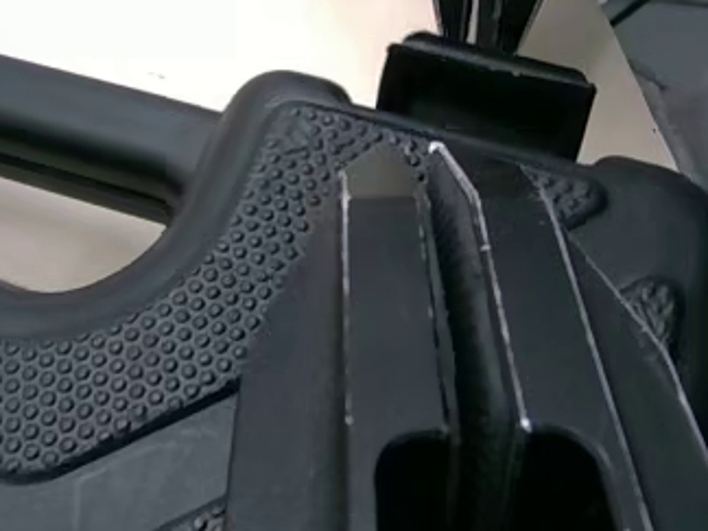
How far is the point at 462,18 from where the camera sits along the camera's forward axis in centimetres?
16.4

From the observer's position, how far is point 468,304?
0.072 meters

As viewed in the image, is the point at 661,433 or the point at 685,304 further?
the point at 685,304

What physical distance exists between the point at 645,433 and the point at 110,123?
0.362 ft

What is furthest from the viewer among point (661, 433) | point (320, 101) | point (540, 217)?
point (320, 101)

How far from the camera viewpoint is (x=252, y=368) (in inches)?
2.97

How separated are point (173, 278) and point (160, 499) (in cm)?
2.8

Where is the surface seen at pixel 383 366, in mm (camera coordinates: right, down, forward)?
(2, 7, 64)

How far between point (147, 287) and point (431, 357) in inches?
1.95

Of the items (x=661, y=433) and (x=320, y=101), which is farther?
(x=320, y=101)

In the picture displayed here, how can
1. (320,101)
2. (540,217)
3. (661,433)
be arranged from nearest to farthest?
(661,433) → (540,217) → (320,101)

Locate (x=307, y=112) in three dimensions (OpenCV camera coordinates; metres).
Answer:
(-0.006, -0.021, 0.116)

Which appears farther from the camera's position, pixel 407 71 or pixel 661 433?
pixel 407 71

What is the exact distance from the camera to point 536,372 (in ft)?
0.204

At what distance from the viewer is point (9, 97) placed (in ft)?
0.478

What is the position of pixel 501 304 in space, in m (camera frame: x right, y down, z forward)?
(0.012, 0.003, 0.067)

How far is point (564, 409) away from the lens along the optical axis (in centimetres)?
6.0

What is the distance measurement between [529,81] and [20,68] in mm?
86

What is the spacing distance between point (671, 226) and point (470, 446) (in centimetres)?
5.4

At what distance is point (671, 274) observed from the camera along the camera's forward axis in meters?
0.100

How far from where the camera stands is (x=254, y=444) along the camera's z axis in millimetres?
66

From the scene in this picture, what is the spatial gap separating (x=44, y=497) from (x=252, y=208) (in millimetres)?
41

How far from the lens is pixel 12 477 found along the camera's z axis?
0.088m
